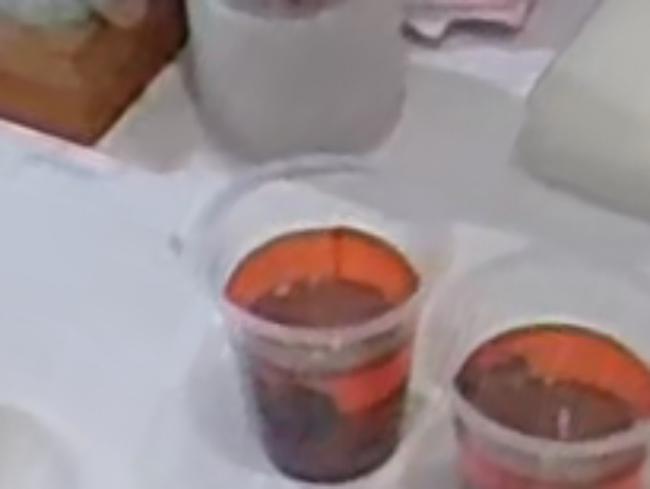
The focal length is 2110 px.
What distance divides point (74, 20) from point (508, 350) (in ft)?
0.843

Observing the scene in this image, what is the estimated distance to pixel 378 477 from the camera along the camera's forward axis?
79.4cm

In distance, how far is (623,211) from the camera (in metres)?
0.878

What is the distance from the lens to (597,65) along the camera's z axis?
35.50 inches

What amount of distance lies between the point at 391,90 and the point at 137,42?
0.123 meters

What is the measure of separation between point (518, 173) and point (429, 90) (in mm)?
88

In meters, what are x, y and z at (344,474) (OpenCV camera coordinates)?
(0.007, 0.086, 0.792)

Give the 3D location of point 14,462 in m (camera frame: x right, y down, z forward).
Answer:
(-0.122, 0.085, 0.822)

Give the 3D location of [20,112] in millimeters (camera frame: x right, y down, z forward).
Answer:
(-140, -60, 963)

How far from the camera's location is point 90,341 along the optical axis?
871 millimetres

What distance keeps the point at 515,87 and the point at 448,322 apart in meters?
0.247

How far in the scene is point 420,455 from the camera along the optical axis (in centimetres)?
79.5

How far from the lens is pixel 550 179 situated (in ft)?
2.928

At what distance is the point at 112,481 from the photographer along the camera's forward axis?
0.830 meters

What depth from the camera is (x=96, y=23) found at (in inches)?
35.13

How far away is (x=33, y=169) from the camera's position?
91.6 cm

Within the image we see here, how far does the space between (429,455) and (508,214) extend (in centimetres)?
12.4

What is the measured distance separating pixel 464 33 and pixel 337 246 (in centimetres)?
21.1
